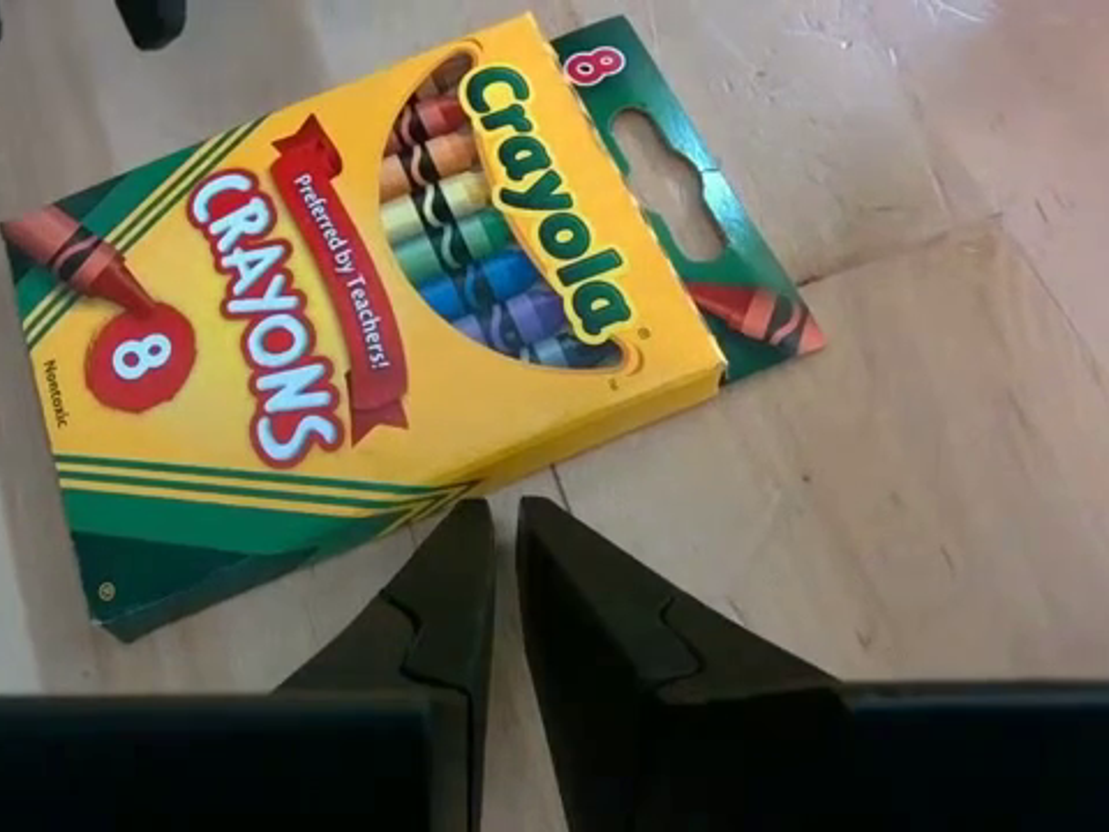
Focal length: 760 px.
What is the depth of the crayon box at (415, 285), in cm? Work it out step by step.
Real size: about 11.2 cm
Edge pixels: (49, 438), (712, 162)
Size in pixels = sqrt((712 - 49)^2 + (438 - 162)^2) = 718 px
Depth = focal length * real size / size in pixels = 760 * 11.2 / 718 = 11.9 cm
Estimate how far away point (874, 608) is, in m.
0.101
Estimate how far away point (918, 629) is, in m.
0.100
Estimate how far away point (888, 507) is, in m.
0.105
